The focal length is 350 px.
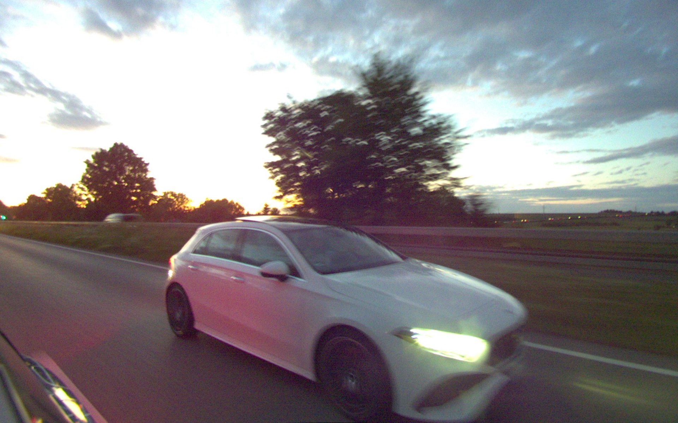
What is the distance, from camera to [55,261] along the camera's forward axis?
12133 millimetres

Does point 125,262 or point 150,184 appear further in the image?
point 150,184

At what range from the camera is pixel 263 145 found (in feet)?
92.3

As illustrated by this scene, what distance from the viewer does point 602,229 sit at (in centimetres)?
629

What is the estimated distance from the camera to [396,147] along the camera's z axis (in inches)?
814

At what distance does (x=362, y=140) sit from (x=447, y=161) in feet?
16.2

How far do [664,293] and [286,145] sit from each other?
22.5 m

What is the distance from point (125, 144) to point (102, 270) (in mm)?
55855

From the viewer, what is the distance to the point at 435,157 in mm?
20920

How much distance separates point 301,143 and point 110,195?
4176 centimetres

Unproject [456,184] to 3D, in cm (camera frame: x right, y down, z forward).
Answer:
(741, -152, 2137)

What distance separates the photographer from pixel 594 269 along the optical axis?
20.2 feet

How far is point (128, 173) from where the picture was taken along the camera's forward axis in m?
56.8

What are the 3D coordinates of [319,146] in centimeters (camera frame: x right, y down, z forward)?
(-101, -447, 2542)

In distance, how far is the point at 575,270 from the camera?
5.80m

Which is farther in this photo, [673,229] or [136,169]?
[136,169]

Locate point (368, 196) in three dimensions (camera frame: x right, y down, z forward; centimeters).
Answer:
(237, -93, 2393)

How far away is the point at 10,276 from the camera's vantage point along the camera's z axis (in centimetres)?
896

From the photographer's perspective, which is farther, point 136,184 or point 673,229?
point 136,184

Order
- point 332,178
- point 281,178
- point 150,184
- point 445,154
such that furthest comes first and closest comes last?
point 150,184
point 281,178
point 332,178
point 445,154

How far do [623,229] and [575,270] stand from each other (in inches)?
46.1

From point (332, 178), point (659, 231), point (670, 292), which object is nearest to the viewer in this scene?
point (670, 292)

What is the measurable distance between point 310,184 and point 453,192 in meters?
10.1
